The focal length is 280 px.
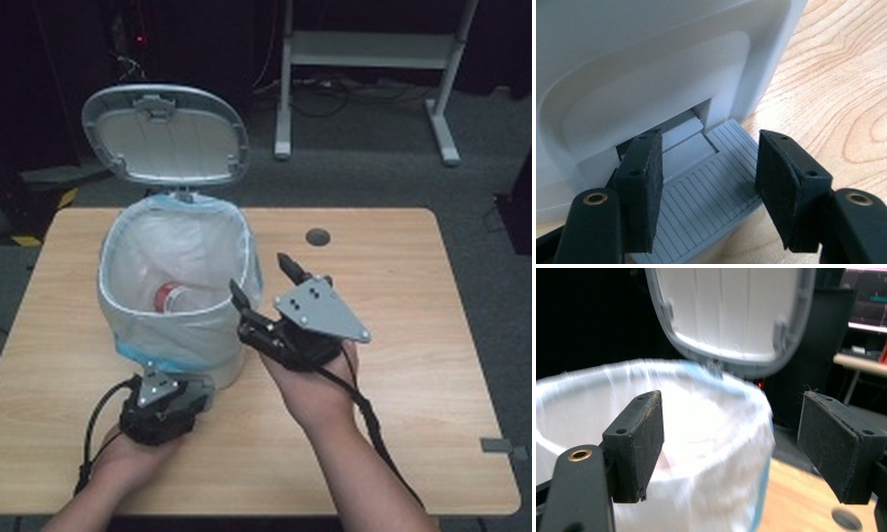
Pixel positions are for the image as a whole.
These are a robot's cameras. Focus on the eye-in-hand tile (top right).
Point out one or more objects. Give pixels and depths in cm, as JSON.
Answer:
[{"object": "grey foot pedal", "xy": [704, 198], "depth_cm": 9.4}]

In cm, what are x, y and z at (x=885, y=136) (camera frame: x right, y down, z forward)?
(8.8, 0.2, 14.9)

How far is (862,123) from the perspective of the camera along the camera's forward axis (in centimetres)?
15.2

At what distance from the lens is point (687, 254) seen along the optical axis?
0.09m

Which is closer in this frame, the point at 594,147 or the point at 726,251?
the point at 594,147

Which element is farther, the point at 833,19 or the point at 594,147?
the point at 833,19

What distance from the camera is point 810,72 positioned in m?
0.17

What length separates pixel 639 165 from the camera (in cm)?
7.1

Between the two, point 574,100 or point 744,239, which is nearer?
point 574,100

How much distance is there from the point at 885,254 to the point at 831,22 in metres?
0.19

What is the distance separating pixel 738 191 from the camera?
9.8 cm

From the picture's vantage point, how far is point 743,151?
107 mm

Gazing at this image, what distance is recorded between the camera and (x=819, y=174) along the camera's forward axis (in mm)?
71

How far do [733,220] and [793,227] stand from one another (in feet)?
0.10

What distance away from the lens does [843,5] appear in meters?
0.22

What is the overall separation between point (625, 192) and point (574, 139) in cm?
2.0

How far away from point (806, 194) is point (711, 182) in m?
0.04

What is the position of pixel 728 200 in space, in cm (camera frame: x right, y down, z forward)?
(0.5, 2.4, 9.5)
